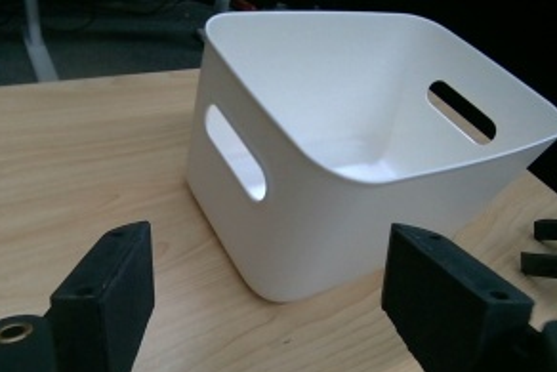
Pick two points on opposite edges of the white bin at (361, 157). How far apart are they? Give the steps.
True size ≈ 25.6 cm
Opposite edges: (189, 156), (535, 156)
Size in pixels = 535 - 189 = 346 px
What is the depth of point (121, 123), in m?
0.425
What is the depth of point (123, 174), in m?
0.379
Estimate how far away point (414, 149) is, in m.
0.442
